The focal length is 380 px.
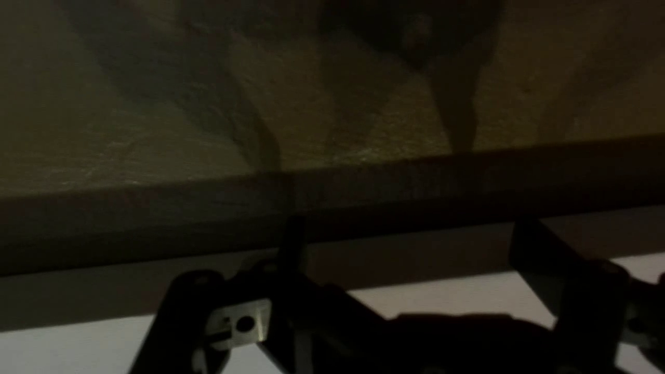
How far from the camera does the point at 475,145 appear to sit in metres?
0.170

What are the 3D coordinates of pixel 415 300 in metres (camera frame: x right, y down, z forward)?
(0.032, 0.045, 0.152)

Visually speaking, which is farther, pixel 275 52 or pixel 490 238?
pixel 490 238

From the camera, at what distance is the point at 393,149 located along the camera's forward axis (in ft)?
0.547

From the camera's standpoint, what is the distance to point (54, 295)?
15.6cm

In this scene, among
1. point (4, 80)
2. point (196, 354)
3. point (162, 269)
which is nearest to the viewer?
point (196, 354)

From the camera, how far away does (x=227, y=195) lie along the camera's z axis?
0.168 m

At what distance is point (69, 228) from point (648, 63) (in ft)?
0.850

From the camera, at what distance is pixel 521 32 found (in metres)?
0.150

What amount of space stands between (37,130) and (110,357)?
3.64 inches

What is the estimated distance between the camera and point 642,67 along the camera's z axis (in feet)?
0.533

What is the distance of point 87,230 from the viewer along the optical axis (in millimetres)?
169

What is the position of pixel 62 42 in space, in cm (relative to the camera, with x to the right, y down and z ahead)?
(-9.6, -5.2, 13.5)

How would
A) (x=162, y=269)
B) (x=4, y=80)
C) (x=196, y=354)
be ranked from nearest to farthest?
(x=196, y=354)
(x=4, y=80)
(x=162, y=269)

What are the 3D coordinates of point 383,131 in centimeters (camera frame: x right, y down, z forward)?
(2.1, -2.5, 16.2)

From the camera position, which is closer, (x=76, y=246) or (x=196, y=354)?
(x=196, y=354)

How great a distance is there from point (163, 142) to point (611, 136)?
0.650 ft

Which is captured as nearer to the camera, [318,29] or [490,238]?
[318,29]

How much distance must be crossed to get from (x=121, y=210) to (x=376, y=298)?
0.115 m

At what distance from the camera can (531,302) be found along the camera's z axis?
15.9cm

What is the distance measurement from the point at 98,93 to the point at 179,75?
0.031 meters

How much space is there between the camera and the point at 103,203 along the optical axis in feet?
0.537
